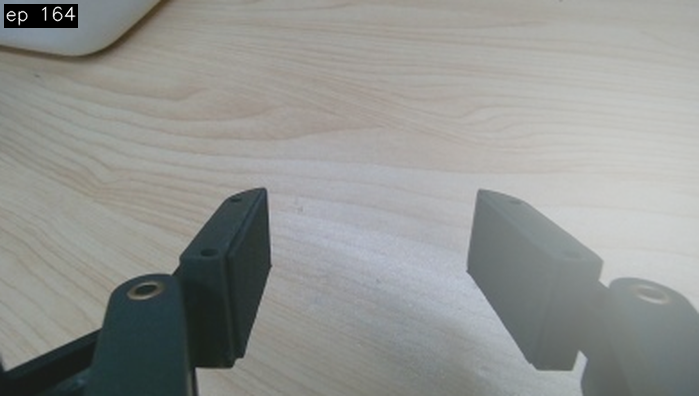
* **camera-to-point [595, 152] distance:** 0.156 meters
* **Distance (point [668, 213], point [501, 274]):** 0.091 meters
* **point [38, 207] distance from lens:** 0.187 meters
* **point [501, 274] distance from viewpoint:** 0.089 meters
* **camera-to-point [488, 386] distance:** 0.115 meters
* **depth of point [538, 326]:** 0.075 meters
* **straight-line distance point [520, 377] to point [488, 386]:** 0.010 meters
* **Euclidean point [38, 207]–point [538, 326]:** 0.222 meters
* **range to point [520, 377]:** 0.115 meters
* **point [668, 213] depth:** 0.138 meters
